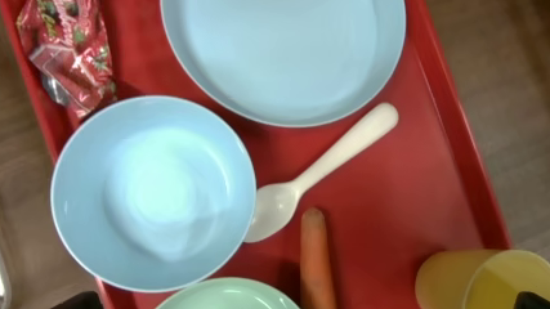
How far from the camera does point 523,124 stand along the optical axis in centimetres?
35.5

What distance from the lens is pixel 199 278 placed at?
10.12 inches

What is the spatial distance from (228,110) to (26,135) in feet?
0.450

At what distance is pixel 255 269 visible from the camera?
0.306 m

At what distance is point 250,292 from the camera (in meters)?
0.276

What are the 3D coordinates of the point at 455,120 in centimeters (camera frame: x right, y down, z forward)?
(14.8, -2.8, 33.2)

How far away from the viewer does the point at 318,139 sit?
324 millimetres

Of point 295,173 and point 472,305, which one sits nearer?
point 472,305

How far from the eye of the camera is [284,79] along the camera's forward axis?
0.324m

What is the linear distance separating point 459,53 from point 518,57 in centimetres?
6.1

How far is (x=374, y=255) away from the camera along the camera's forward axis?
32.0cm

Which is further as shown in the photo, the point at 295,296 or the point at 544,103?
the point at 544,103

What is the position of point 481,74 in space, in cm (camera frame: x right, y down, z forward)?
(18.1, -7.1, 35.4)

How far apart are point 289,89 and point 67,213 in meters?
0.172

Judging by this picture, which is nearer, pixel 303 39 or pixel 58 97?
pixel 58 97

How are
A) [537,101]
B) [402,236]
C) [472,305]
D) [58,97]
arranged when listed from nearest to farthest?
[472,305] → [58,97] → [402,236] → [537,101]

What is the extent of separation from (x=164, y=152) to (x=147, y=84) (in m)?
0.051

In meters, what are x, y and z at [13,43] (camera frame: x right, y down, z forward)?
(-0.169, -0.072, 0.286)

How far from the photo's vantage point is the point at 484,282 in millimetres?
247

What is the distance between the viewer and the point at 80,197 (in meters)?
0.271

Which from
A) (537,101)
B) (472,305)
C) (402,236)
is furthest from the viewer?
(537,101)

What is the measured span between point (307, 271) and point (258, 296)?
1.53 inches

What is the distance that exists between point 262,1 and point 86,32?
127 millimetres
